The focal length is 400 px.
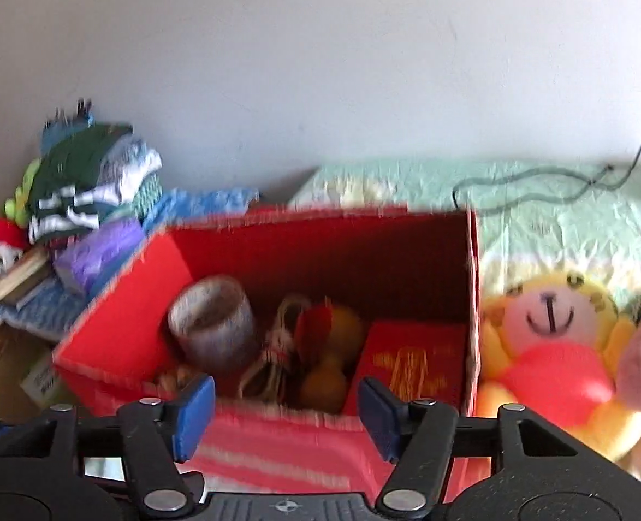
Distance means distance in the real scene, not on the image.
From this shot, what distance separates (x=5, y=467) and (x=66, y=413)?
25mm

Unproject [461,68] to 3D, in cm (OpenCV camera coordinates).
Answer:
(22.5, -30.2, 56.3)

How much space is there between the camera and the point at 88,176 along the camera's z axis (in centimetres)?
64.6

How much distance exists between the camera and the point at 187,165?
34.78 inches

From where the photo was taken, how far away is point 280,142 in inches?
30.26

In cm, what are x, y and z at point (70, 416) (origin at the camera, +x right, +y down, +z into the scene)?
(-5.5, 3.4, 7.3)

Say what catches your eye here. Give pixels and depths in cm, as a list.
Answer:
- bed (555, 233): 45.4 cm

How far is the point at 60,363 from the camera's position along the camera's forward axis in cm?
25.2

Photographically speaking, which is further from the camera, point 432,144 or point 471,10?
point 432,144

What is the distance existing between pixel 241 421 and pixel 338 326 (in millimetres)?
147

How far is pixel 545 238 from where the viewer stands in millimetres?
448

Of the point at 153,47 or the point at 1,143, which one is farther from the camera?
the point at 1,143

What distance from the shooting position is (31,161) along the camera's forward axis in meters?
1.093

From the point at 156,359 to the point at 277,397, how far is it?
0.462ft

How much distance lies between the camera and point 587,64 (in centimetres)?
47.1

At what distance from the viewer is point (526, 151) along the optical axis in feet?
1.977

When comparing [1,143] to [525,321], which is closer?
[525,321]

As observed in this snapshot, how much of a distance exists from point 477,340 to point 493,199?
402 mm
